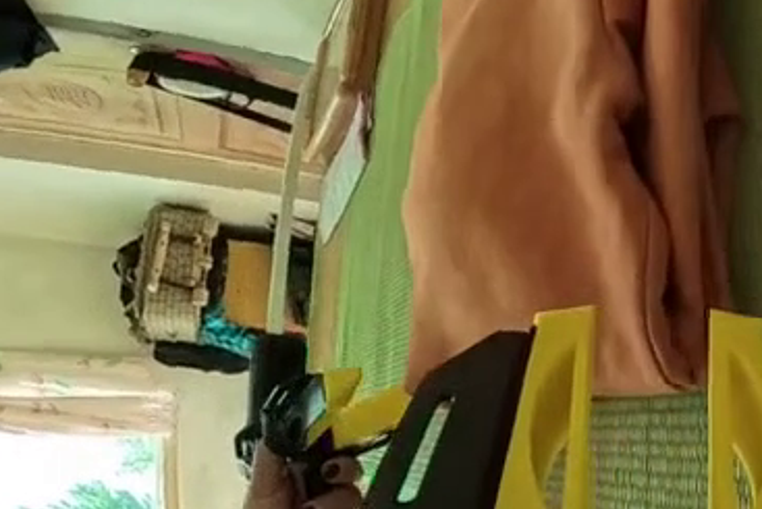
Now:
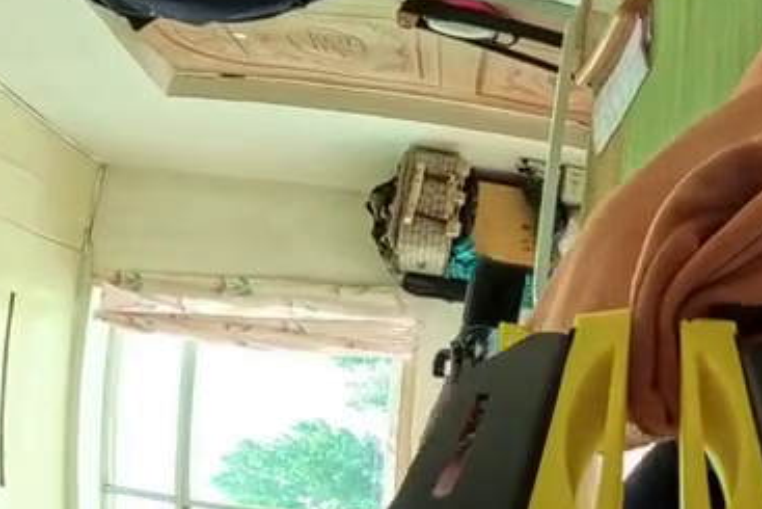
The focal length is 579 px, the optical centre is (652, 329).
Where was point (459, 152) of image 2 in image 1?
[207, 208]
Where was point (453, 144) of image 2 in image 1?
[199, 200]
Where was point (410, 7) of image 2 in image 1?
[141, 62]
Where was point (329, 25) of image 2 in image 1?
[64, 77]
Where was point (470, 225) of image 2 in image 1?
[219, 290]
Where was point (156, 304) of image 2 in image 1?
out of view
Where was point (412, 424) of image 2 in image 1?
out of view
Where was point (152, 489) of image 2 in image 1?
out of view
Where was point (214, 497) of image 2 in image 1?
out of view
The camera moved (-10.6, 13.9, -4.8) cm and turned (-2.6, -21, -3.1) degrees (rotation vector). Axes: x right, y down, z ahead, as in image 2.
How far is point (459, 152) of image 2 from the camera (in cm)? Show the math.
Same point in image 1: (207, 208)
Lens distortion: too large to triangulate
Estimated depth ≈ 266.6 cm
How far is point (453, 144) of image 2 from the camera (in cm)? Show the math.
Same point in image 1: (199, 200)
Lens distortion: too large to triangulate
Estimated depth ≈ 256.6 cm
